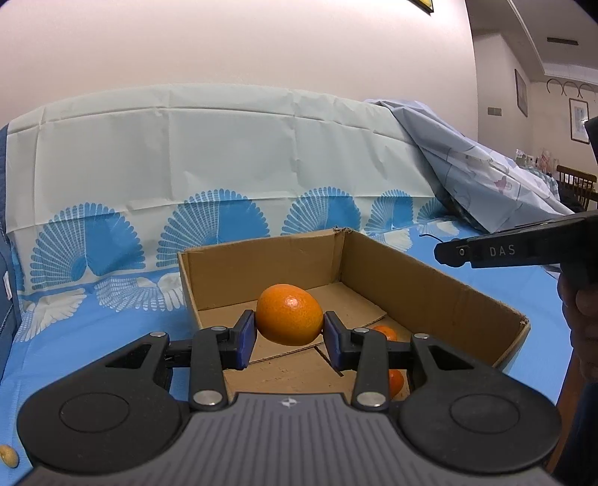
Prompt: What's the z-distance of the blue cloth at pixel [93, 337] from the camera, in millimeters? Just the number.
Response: 346

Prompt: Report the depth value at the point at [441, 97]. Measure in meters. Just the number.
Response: 1.24

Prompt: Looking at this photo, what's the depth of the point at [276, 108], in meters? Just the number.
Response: 0.65

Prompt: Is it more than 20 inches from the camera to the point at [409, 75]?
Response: yes

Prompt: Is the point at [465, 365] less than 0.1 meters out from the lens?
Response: yes

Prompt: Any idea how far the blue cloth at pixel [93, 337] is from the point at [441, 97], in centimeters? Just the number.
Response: 180

